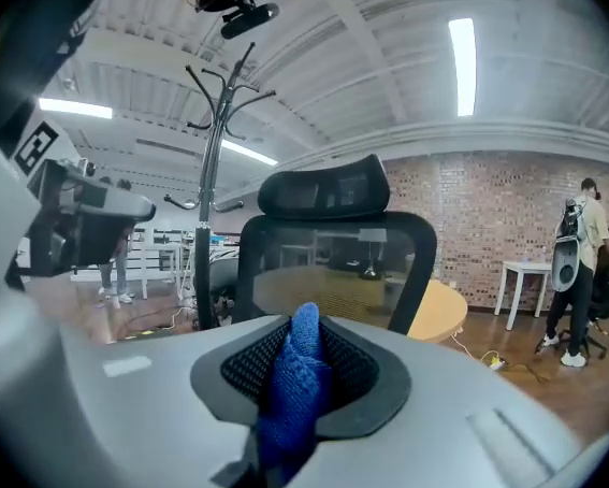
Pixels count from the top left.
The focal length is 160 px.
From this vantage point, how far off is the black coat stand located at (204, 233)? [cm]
49.1 cm
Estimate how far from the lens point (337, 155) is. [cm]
293.2 cm
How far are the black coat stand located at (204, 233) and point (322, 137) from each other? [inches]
127.3 in
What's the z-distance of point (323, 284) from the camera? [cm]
36.3 cm
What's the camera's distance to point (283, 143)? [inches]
118.3 in
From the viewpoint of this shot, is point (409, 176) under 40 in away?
No
